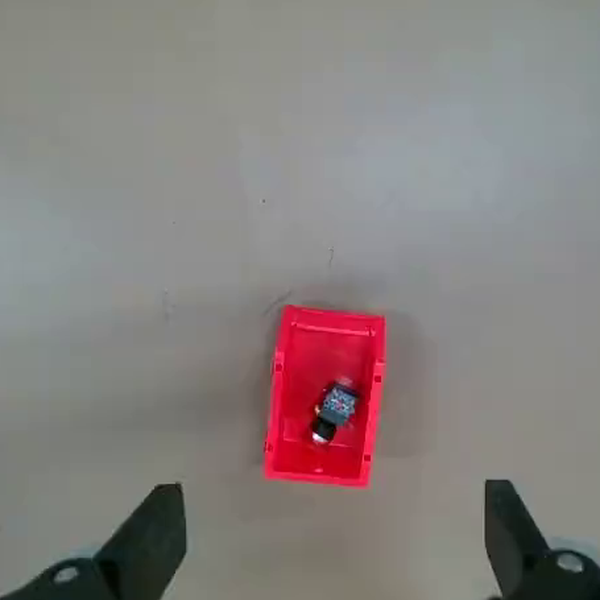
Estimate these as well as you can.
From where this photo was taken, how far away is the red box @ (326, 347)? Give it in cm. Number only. 58
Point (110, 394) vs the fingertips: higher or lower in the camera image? higher
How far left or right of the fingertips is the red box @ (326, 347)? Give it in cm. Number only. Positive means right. -4
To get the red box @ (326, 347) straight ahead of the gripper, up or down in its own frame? down
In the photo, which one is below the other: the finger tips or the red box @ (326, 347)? the finger tips
